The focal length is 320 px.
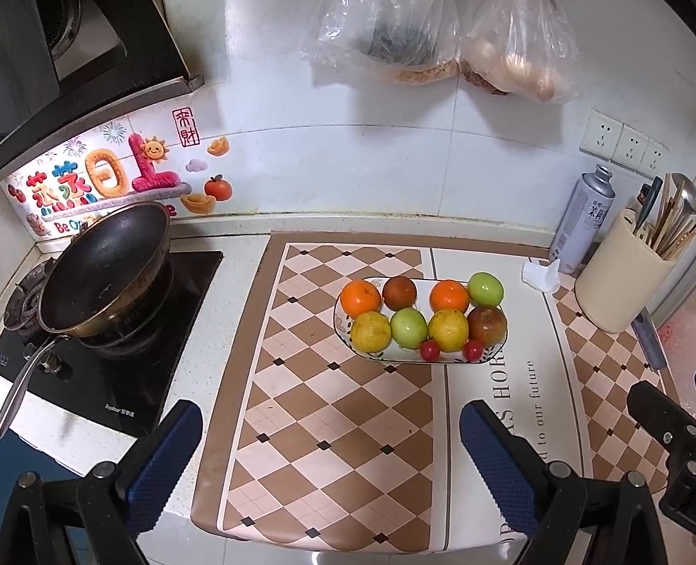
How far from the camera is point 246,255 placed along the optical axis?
2.069 ft

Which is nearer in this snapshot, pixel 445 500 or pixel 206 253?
pixel 445 500

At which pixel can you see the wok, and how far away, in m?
[107,268], 0.520 m

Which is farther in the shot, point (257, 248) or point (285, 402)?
point (257, 248)

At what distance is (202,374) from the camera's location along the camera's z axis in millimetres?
450

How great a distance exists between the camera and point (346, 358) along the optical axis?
0.47 metres

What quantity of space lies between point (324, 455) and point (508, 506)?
1.153ft

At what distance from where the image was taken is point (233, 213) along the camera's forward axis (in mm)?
655

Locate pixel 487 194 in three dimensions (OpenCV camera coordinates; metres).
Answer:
(0.281, -0.180, 0.578)

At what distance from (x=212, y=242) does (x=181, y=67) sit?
409 mm

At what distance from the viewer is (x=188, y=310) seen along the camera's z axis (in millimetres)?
532

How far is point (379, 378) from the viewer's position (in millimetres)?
447

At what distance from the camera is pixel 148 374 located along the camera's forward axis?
442 millimetres

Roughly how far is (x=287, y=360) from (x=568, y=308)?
0.54 meters

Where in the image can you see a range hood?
(42, 62)

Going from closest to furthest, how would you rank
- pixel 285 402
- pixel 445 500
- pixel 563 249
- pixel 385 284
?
pixel 445 500 < pixel 285 402 < pixel 385 284 < pixel 563 249

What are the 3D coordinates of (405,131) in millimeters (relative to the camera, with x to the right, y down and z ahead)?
(102, -262, 501)

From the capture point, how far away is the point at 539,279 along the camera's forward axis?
0.56m

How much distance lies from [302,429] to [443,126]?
20.92 inches
